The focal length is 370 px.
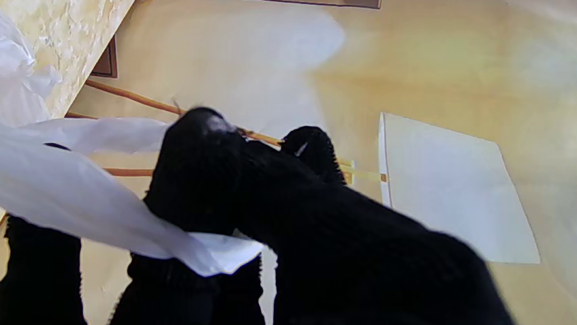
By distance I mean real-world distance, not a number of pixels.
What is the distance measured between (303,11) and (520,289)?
489mm

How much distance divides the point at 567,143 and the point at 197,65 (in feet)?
1.727

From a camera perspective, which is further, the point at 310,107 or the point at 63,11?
the point at 310,107

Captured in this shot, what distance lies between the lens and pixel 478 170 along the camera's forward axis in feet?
1.667

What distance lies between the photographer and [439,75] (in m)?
0.586

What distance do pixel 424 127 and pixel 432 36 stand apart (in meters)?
0.184

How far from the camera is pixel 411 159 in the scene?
504 millimetres

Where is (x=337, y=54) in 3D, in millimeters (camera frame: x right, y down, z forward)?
(73, -168, 589)

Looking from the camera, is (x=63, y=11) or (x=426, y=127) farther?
(x=426, y=127)

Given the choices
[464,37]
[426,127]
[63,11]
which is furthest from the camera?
[464,37]

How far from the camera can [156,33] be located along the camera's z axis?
59.5cm

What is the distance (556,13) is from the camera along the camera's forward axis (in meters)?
0.703

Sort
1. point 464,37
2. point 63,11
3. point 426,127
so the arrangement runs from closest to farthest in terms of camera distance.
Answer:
point 63,11
point 426,127
point 464,37

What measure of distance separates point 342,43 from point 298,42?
0.068m

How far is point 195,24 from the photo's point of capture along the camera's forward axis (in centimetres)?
60.9

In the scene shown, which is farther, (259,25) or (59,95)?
(259,25)

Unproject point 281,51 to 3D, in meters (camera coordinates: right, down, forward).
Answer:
(-0.013, -0.175, 0.585)

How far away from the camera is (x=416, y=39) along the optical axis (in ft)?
2.024

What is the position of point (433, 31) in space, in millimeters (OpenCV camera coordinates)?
(228, -210, 630)

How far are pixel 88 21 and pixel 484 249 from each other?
56.5cm

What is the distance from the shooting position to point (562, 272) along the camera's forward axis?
0.451 metres

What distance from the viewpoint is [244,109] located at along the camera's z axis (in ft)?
1.728

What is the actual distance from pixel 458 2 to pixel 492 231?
414 mm
